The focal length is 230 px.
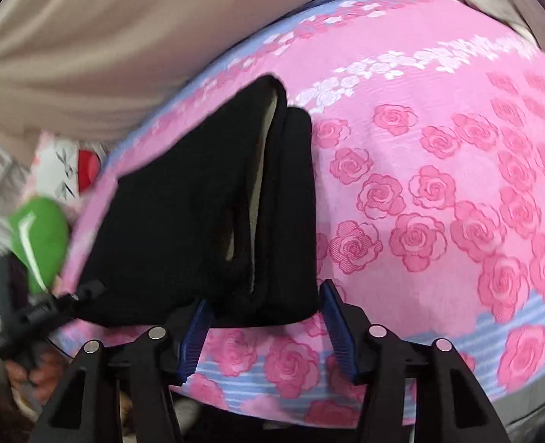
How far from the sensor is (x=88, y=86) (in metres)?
0.44

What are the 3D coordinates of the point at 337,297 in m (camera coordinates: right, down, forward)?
(0.029, 0.034, 0.097)

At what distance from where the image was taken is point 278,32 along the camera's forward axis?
0.41 meters

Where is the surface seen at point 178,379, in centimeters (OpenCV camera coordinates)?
(-3.1, 5.2, 6.0)

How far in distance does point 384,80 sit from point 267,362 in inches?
10.04

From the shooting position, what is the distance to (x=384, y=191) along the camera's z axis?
13.5 cm

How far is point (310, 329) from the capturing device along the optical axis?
12.1 centimetres

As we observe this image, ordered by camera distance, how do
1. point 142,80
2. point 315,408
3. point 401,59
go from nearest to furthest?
point 315,408 → point 401,59 → point 142,80

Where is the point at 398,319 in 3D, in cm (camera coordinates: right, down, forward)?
(6.4, 5.0, 10.0)

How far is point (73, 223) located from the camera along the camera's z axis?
683mm

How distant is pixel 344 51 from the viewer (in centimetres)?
24.4

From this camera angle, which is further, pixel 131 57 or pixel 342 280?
pixel 131 57

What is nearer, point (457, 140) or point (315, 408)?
point (315, 408)

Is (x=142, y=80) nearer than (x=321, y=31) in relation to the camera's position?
No

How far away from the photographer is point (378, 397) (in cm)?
4.5

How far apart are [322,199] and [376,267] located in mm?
61

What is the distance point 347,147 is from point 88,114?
848mm

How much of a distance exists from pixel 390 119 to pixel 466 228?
103 millimetres

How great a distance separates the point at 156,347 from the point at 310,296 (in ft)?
0.25

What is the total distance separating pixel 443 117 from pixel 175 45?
569mm

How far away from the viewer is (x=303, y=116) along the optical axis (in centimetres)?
17.9

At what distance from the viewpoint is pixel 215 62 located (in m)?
0.52

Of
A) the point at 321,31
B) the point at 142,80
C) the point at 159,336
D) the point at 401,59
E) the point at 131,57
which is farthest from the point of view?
the point at 142,80
